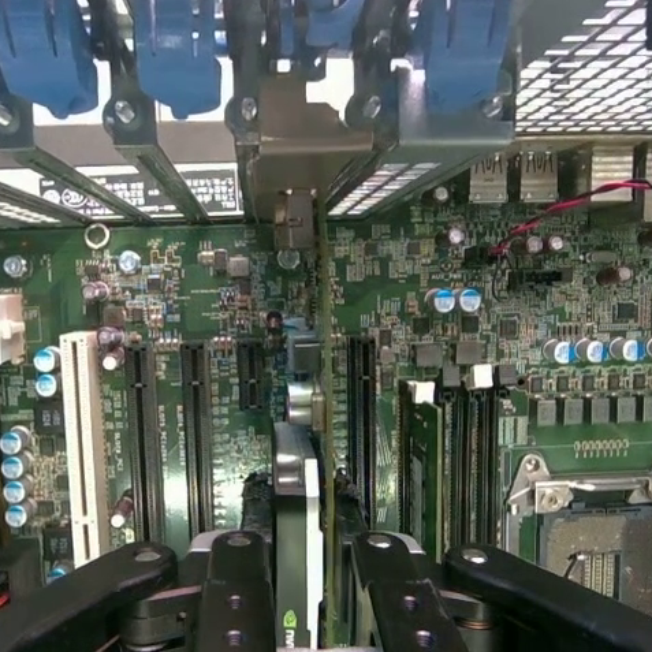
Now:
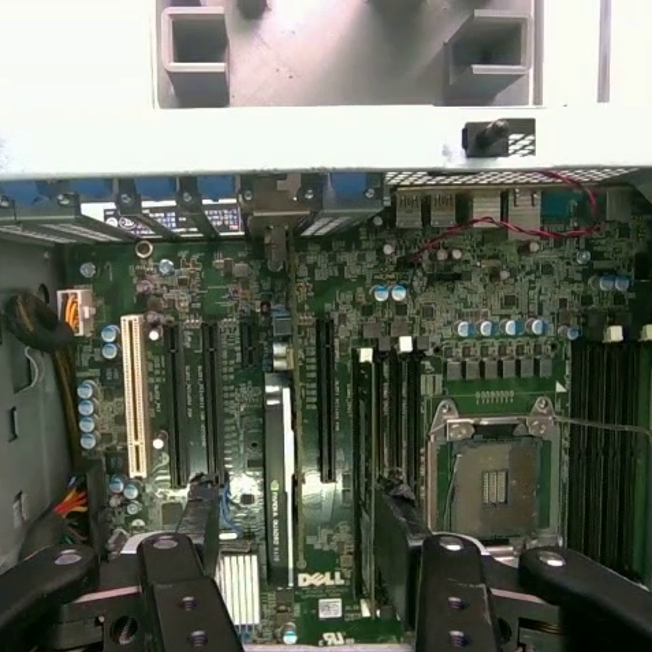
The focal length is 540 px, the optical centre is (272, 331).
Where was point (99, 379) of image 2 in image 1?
[33, 424]
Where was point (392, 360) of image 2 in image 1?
[461, 398]
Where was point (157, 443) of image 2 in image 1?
[116, 518]
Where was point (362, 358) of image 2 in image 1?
[419, 398]
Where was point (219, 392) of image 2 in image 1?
[207, 444]
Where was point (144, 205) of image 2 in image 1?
[42, 133]
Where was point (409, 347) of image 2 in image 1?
[488, 381]
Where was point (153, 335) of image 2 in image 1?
[109, 362]
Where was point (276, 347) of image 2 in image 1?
[297, 389]
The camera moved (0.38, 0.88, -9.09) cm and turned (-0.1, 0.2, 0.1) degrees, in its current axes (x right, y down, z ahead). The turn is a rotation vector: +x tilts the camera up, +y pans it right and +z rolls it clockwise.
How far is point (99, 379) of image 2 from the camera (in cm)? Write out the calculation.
In image 1: (33, 424)
Lens distortion: small
Without the rotation = (33, 424) rotated by (0.1, -0.2, -0.1) degrees = (31, 424)
Parallax in x = 31 - 99 = -68 px
Pixels from centre = 31 - 272 = -241 px
Depth = (focal length * move right - pixels from centre * move ahead) / parallax = (540 * 0.38 - (-241) * (-9.09)) / (-68) = (205.2 - 2190.69) / (-68) = -1985.49 / (-68) = 29.2 cm
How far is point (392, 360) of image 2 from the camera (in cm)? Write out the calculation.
In image 1: (461, 398)
Lens distortion: small
Without the rotation = (461, 398) rotated by (0.1, -0.2, -0.1) degrees = (459, 397)
Parallax in x = 459 - 392 = 67 px
Pixels from centre = 459 - 272 = 187 px
Depth = (focal length * move right - pixels from centre * move ahead) / parallax = (540 * 0.38 - 187 * (-9.09)) / 67 = (205.2 - (-1699.83)) / 67 = 1905.03 / 67 = 28.4 cm
